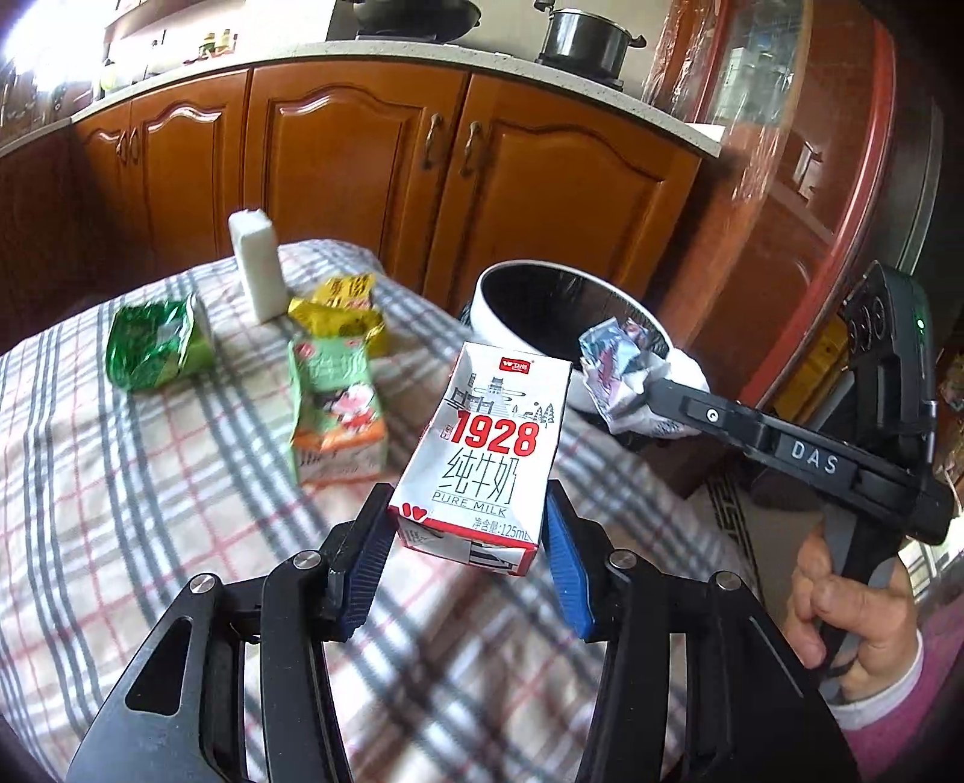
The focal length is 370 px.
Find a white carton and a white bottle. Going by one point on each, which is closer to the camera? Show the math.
White carton: at (470, 493), depth ≈ 11.0 cm
White bottle: at (252, 232), depth ≈ 20.6 cm
Depths: 11.0 < 20.6
Answer: white carton
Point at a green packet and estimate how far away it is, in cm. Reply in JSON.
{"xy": [158, 344], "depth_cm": 18.7}
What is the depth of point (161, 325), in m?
0.197
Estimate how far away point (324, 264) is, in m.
0.319
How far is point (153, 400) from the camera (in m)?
0.182
